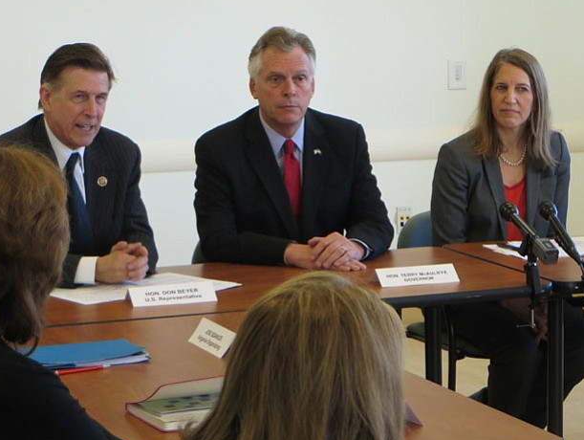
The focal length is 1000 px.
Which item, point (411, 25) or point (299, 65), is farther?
point (411, 25)

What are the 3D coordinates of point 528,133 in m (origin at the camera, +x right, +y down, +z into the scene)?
(0.94, -0.35, 3.97)

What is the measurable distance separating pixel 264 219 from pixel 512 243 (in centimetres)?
92

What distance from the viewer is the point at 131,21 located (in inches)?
198

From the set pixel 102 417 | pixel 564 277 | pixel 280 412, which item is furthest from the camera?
pixel 564 277

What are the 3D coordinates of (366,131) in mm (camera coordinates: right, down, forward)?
(422, -501, 5641)

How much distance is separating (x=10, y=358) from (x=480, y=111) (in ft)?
9.35

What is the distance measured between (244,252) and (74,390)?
1.47 m

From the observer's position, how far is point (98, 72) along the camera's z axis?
3416mm

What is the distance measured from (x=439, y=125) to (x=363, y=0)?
0.86m

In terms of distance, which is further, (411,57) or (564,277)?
(411,57)

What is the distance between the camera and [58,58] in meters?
3.42

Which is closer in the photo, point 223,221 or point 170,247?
point 223,221

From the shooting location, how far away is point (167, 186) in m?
5.28

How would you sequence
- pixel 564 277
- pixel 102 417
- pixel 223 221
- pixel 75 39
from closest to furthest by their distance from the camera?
pixel 102 417
pixel 564 277
pixel 223 221
pixel 75 39

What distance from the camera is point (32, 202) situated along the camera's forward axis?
4.86ft

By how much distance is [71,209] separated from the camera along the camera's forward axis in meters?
3.38

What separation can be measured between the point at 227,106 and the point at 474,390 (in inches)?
77.4

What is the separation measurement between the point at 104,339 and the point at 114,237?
1.15 metres

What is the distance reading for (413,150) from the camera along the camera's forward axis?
19.0ft

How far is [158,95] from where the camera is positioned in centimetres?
516

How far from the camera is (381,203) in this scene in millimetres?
3775

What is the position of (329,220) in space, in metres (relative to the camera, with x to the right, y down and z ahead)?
(0.14, 0.00, 3.75)
